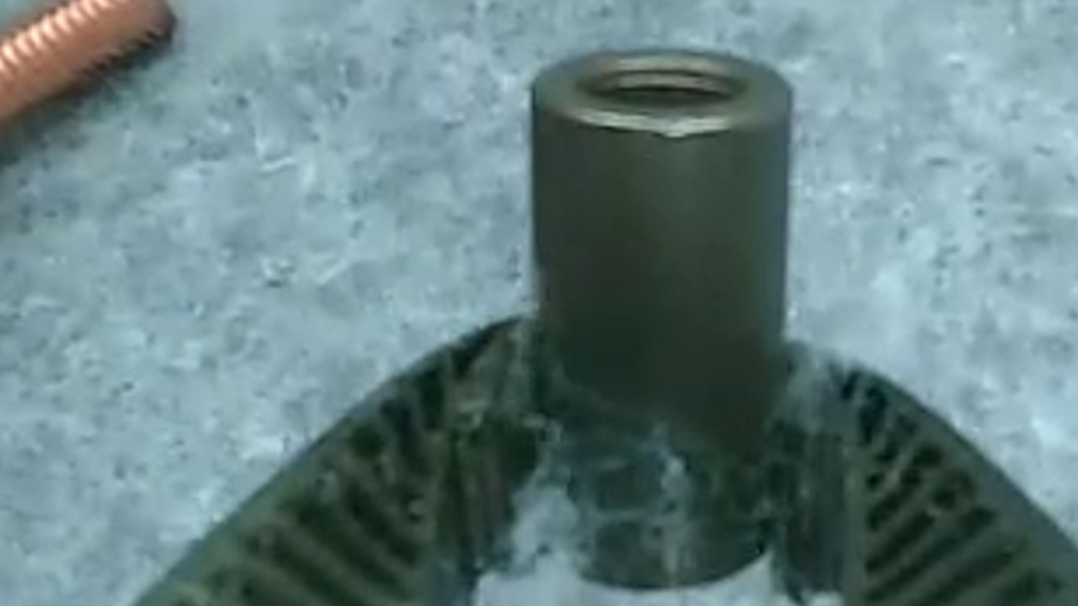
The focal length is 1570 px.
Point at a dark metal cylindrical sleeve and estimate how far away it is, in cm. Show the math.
Pixel: (659, 148)
Endpoints: (661, 54), (661, 583)
Apparent span = 583 - 54 = 529 px
True span ≈ 3.8 cm
Distance from the camera = focal length × true span / apparent span = 1570 × 3.8 / 529 = 11.3 cm
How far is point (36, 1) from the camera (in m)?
0.173
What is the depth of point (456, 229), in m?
0.163
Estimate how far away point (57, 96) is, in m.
0.167
